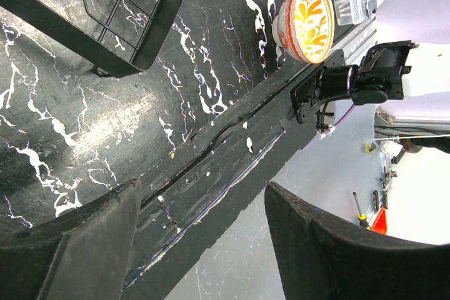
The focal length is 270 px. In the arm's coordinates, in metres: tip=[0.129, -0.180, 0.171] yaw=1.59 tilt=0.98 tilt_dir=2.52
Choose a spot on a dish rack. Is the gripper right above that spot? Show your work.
Dish rack: pixel (119, 64)
Going straight down, the gripper lands at: (96, 152)
Error right in the image ≈ -0.002 m
Error up in the image ≈ 0.076 m
Image right, in the arm's axes = (cos(yaw), sin(yaw)) = (cos(1.59), sin(1.59)) = (-0.019, 1.000)
Image up, in the arm's axes = (-sin(yaw), cos(yaw)) = (-1.000, -0.019)
Move = error right × image right + error up × image up = -0.002 × (-0.019, 1.000) + 0.076 × (-1.000, -0.019) = (-0.076, -0.003) m
Goal = tip + move = (0.129, -0.180) + (-0.076, -0.003) = (0.053, -0.183) m
Length of the move = √((-0.076)² + (-0.003)²) = 0.076 m
Lined up (within 0.02 m)? 0.076 ≥ 0.02, so no
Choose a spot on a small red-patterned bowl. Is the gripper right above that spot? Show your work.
Small red-patterned bowl: pixel (294, 19)
Going straight down, the gripper lands at: (96, 152)
Error right in the image ≈ 0.248 m
Error up in the image ≈ 0.163 m
Image right, in the arm's axes = (cos(yaw), sin(yaw)) = (cos(1.59), sin(1.59)) = (-0.019, 1.000)
Image up, in the arm's axes = (-sin(yaw), cos(yaw)) = (-1.000, -0.019)
Move = error right × image right + error up × image up = 0.248 × (-0.019, 1.000) + 0.163 × (-1.000, -0.019) = (-0.168, 0.245) m
Goal = tip + move = (0.129, -0.180) + (-0.168, 0.245) = (-0.039, 0.065) m
Length of the move = √((-0.168)² + 0.245²) = 0.297 m
Lined up (within 0.02 m)? 0.297 ≥ 0.02, so no
